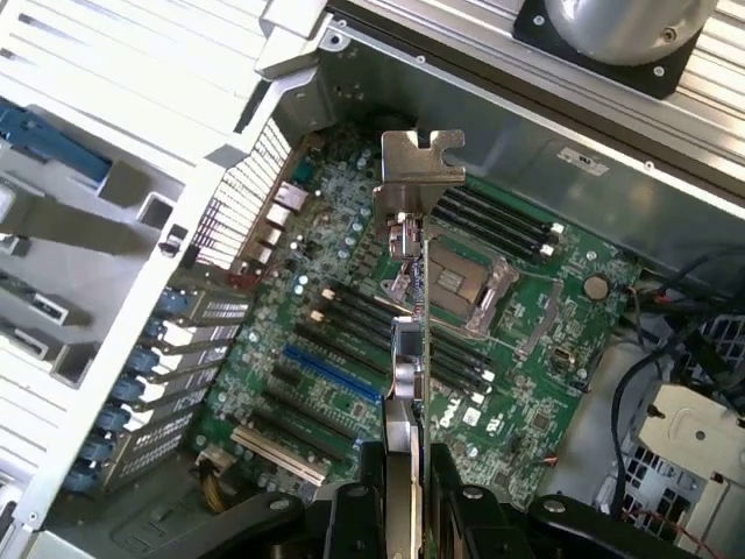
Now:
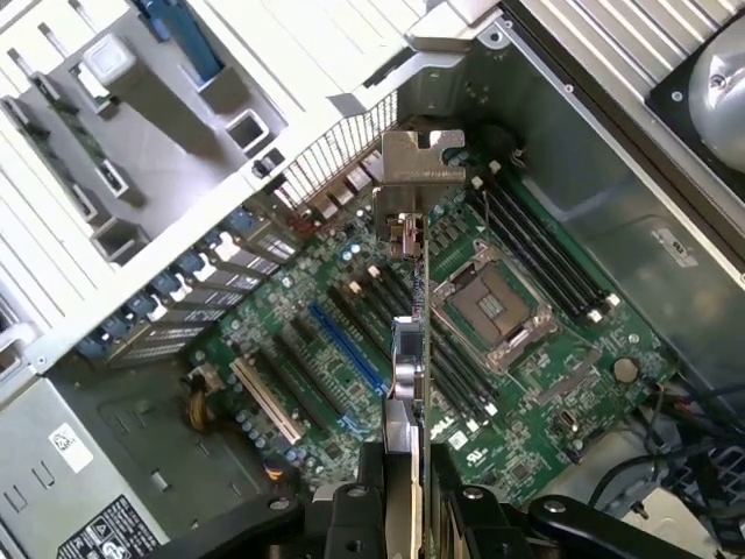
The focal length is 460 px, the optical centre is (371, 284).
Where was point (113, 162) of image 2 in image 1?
[44, 293]
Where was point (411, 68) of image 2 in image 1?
[273, 97]
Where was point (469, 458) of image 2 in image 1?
[489, 428]
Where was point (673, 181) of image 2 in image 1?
[549, 104]
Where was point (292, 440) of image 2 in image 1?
[318, 483]
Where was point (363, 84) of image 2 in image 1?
[235, 131]
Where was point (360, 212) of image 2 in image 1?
[293, 244]
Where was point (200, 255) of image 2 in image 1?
[152, 350]
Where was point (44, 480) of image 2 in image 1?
out of view
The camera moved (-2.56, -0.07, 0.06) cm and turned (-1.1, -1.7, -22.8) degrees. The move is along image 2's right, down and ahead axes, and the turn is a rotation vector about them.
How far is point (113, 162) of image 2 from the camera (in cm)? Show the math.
Same point in image 1: (44, 293)
Lens distortion: small
Corrected for the turn = (44, 293) rotated by (1.1, 1.7, 22.8) degrees = (86, 162)
Parallax in x = 86 − 113 = -27 px
Pixels from centre = 86 − 371 = -285 px
Depth = (focal length × move right − pixels from centre × move ahead) ÷ parallax = (460 × (-2.56) − (-285) × 0.06) ÷ (-27) = (-1177.6 − (-17.1)) ÷ (-27) = -1160.5 ÷ (-27) = 43.0 cm
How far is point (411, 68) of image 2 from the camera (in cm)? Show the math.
Same point in image 1: (273, 97)
Lens distortion: small
Corrected for the turn = (273, 97) rotated by (1.1, 1.7, 22.8) degrees = (368, 67)
Parallax in x = 368 − 411 = -43 px
Pixels from centre = 368 − 371 = -3 px
Depth = (focal length × move right − pixels from centre × move ahead) ÷ parallax = (460 × (-2.56) − (-3) × 0.06) ÷ (-43) = (-1177.6 − (-0.18)) ÷ (-43) = -1177.42 ÷ (-43) = 27.4 cm
